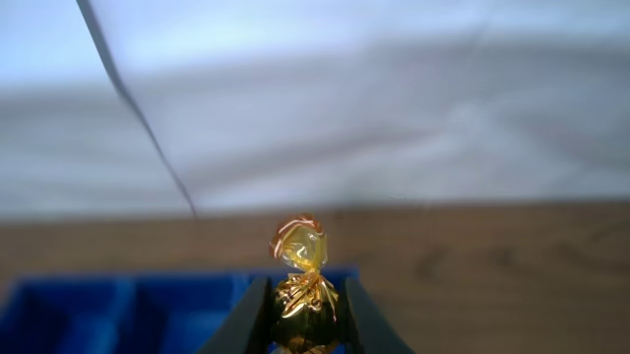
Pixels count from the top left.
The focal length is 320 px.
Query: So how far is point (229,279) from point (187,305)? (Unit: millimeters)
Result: 68 mm
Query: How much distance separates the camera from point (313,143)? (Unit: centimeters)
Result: 31 cm
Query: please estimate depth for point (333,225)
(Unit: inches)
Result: 16 in
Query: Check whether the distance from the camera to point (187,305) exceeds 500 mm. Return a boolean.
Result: false
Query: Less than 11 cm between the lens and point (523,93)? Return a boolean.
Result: false
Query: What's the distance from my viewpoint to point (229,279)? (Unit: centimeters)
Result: 28 cm
